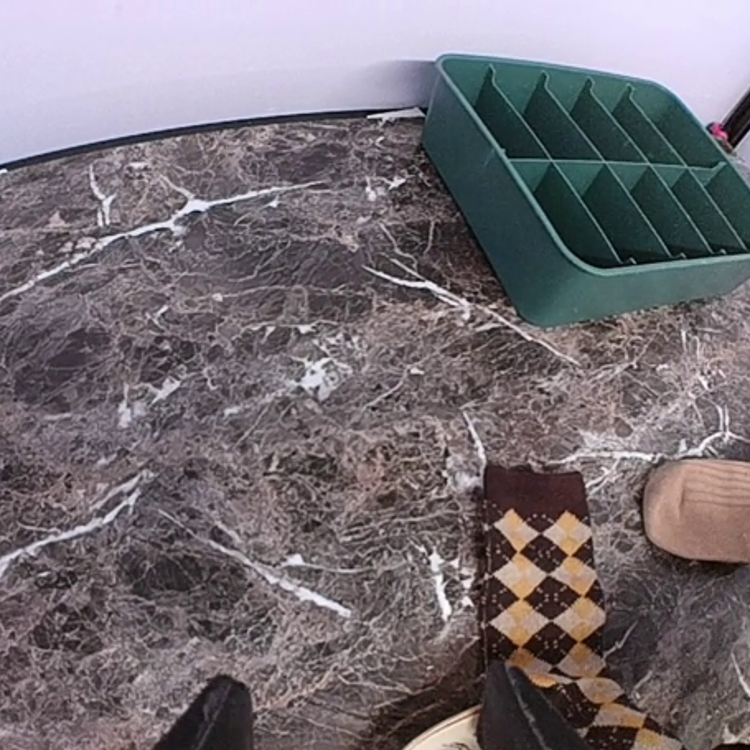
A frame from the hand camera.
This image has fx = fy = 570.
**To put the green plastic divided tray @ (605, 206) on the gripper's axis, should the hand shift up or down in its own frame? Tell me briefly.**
Go up.

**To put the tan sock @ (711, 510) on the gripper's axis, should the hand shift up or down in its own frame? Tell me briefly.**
Shift down.

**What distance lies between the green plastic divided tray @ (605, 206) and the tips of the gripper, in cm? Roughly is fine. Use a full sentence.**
From the fingertips, the distance to the green plastic divided tray @ (605, 206) comes to 44 cm.

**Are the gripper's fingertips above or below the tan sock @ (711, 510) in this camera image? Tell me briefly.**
The gripper's fingertips appear below the tan sock @ (711, 510) in the camera image.

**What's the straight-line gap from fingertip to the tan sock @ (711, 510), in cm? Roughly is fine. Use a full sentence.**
Measured from the fingertips, the tan sock @ (711, 510) is 36 cm away.

